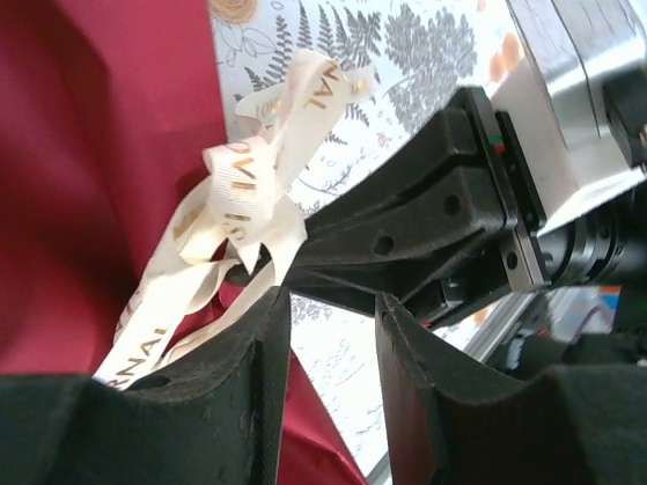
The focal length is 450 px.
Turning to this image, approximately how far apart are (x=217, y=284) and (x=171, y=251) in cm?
3.1

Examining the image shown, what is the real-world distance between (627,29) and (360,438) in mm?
347

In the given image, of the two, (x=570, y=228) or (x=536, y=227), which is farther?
(x=570, y=228)

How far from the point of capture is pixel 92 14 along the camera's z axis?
15.5cm

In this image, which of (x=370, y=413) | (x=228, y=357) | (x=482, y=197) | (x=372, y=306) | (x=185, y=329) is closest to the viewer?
(x=228, y=357)

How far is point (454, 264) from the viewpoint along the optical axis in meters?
0.172

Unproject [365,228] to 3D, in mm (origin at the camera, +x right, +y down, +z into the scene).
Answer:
(17, -6, 180)

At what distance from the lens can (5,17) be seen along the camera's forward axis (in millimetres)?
174

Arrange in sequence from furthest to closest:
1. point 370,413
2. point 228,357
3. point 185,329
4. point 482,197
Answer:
1. point 370,413
2. point 185,329
3. point 482,197
4. point 228,357

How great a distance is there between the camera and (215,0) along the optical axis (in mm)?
262

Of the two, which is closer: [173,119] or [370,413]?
[173,119]

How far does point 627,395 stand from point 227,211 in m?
0.148

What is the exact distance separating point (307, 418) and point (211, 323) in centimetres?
6.5

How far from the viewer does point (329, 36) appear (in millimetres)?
322

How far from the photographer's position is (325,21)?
0.318 m

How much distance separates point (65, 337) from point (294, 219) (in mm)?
97

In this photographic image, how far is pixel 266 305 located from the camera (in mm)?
129

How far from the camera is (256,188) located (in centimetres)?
17.0

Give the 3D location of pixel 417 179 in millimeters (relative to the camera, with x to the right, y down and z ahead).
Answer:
(34, -23, 166)

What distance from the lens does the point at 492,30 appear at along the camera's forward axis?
0.473 m

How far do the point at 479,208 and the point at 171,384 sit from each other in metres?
0.109

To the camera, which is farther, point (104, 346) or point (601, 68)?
point (104, 346)

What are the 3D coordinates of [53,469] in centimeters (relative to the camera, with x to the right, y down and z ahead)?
(-2.1, 1.8, 3.5)
